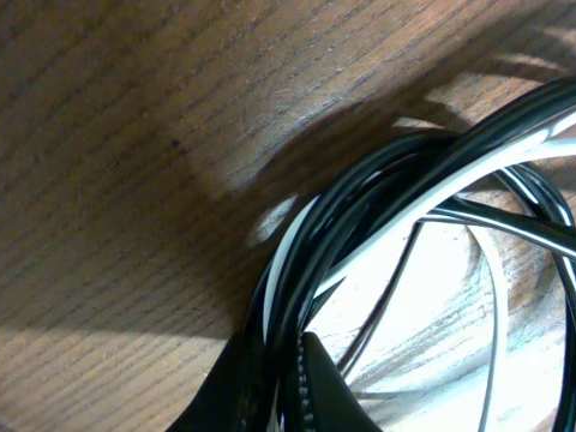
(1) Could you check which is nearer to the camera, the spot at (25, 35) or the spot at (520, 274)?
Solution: the spot at (25, 35)
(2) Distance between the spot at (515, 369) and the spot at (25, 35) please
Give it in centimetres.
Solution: around 16.0 cm
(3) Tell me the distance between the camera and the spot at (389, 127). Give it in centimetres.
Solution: around 8.5 cm
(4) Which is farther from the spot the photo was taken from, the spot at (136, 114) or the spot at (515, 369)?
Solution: the spot at (515, 369)
